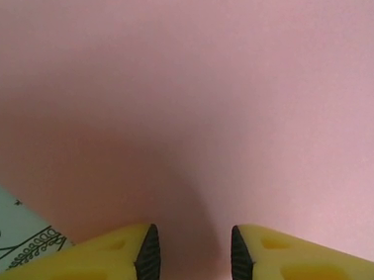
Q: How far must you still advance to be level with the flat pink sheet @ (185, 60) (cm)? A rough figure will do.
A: 2 cm
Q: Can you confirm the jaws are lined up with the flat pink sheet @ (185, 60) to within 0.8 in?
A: no
